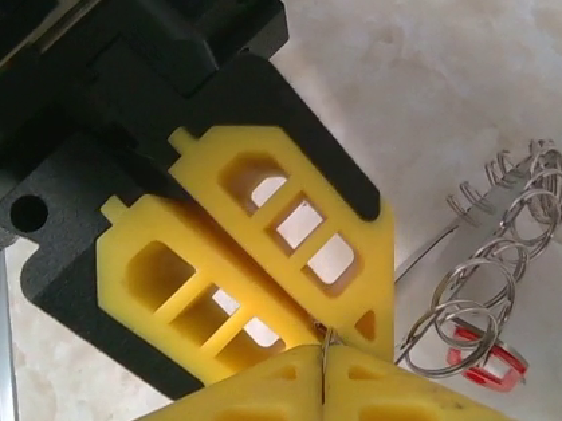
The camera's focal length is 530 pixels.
Range to point (x=239, y=180)? -> 0.103 metres
At what distance from the camera does point (x=405, y=291) appear? -> 0.233 metres
Given 0.24 metres, is point (x=158, y=259) nearer the camera than that? -> yes
Which object lies further away from the lens, point (x=329, y=349) or point (x=547, y=23)? -> point (x=547, y=23)
Along the viewing direction, how far away is point (x=554, y=19)? -> 0.258 metres
